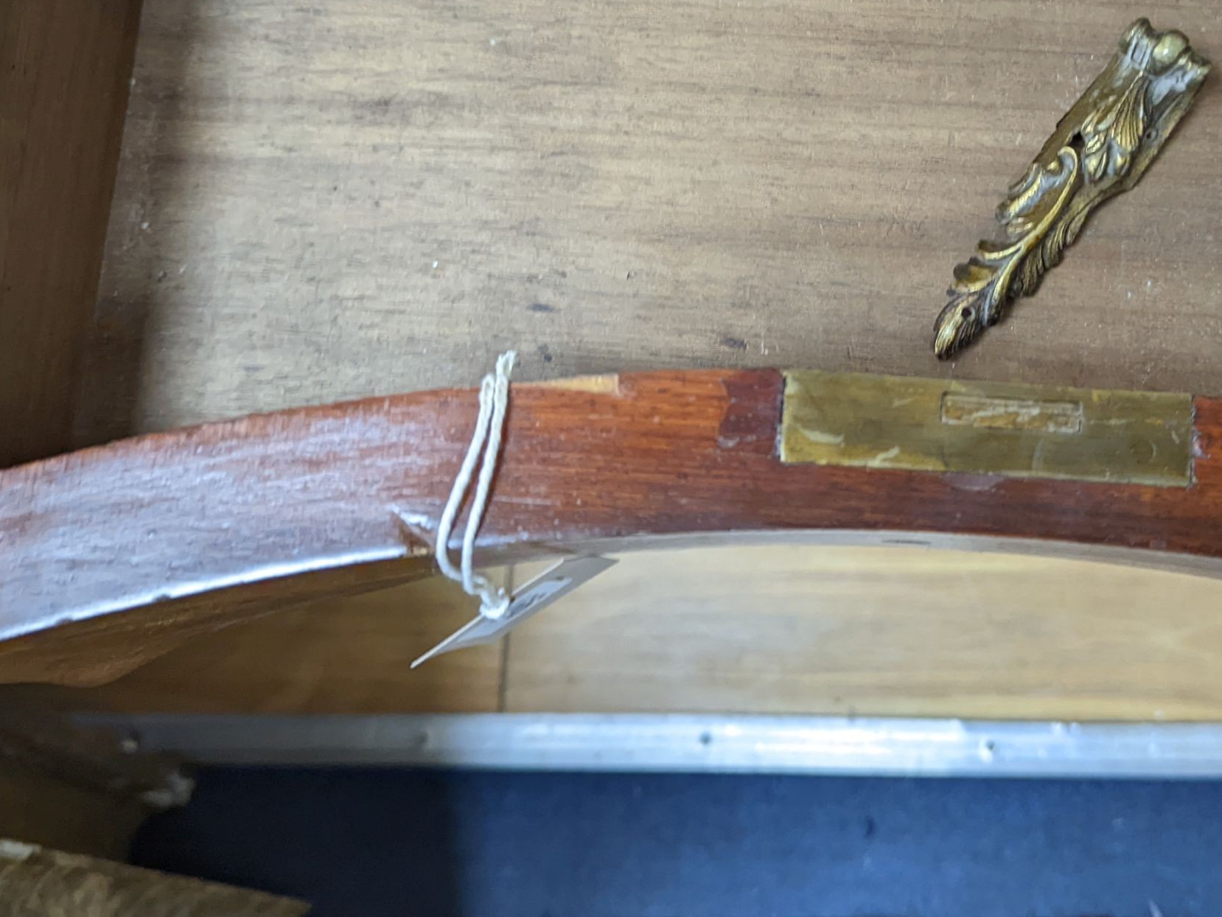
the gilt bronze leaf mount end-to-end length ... 0.081 m
